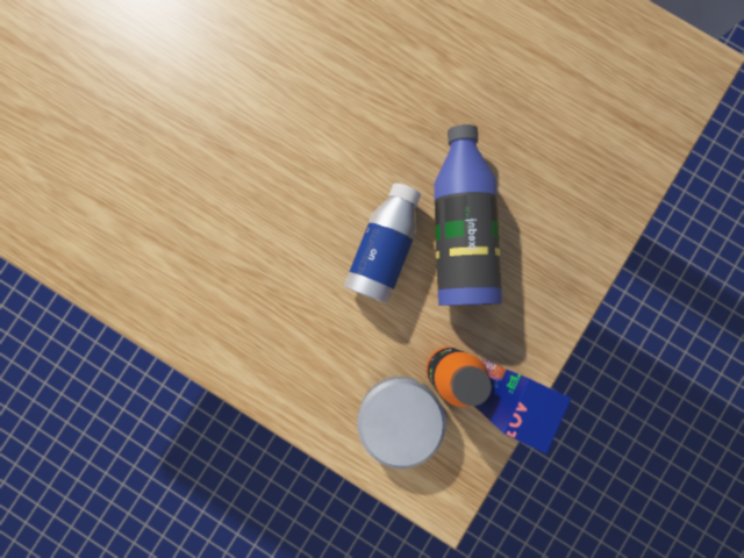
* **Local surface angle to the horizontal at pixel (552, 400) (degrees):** 0 degrees
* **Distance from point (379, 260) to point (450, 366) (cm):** 12.3cm
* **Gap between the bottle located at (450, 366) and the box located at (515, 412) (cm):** 0.5cm
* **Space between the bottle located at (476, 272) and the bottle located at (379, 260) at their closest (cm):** 1.3cm
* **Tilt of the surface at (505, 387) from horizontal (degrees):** 90 degrees
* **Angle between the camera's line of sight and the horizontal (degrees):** 86 degrees
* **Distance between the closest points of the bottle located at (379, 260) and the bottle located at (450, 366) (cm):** 6.8cm
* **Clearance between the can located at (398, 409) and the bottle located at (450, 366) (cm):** 0.4cm
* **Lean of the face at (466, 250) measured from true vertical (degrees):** 78 degrees
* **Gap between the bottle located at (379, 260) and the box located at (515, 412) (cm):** 11.3cm
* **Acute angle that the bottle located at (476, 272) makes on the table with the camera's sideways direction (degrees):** 88 degrees
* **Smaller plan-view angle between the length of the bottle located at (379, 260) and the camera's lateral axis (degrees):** 69 degrees
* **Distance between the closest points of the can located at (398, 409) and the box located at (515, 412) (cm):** 2.7cm
